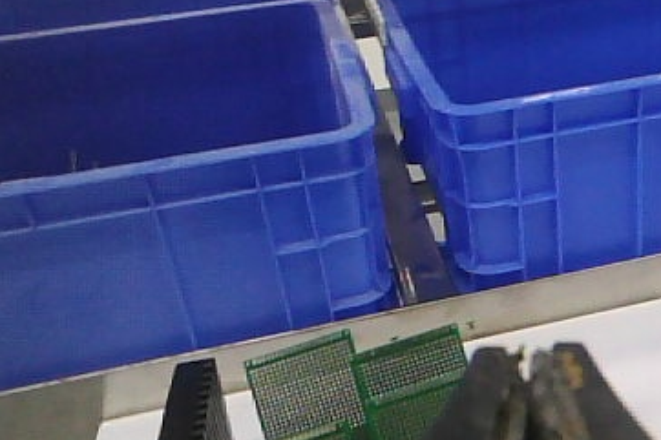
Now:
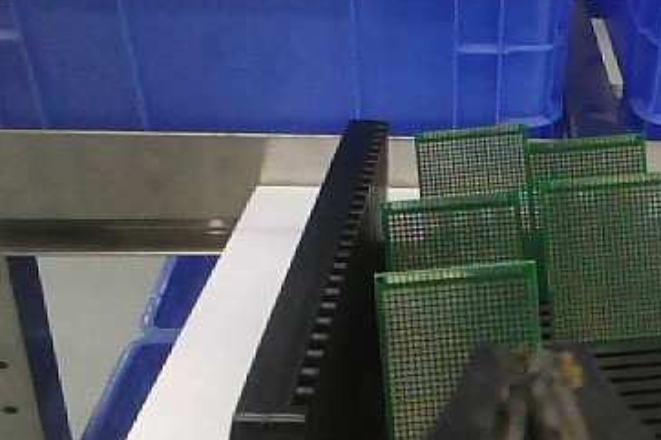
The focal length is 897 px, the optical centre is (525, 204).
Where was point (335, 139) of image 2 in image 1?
[169, 366]
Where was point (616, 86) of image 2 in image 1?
[440, 244]
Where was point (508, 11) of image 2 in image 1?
[317, 210]
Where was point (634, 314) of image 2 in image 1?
out of view
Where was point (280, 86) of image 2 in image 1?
[106, 323]
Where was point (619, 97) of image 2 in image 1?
[445, 253]
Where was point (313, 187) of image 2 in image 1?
[158, 409]
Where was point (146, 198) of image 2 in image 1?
out of view
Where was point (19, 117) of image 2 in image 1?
out of view
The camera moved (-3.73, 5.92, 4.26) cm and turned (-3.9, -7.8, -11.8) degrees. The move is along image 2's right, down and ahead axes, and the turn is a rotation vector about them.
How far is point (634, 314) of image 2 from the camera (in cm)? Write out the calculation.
Match in image 1: out of view, so can't triangulate
Depth ~ 38.7 cm
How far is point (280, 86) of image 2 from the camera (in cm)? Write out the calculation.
Match in image 1: (106, 323)
Lens distortion: small
Without the rotation = (106, 323) rotated by (3.9, 7.8, 11.8) degrees = (239, 186)
Disparity in y = 186 - 86 = 100 px
Pixels from centre = 186 - 204 = -18 px
Depth = (focal length * move down - pixels from centre * move ahead) / disparity = (897 * 5.92 - (-18) * 4.26) / 100 = (5310.24 - (-76.68)) / 100 = 5386.92 / 100 = 53.9 cm
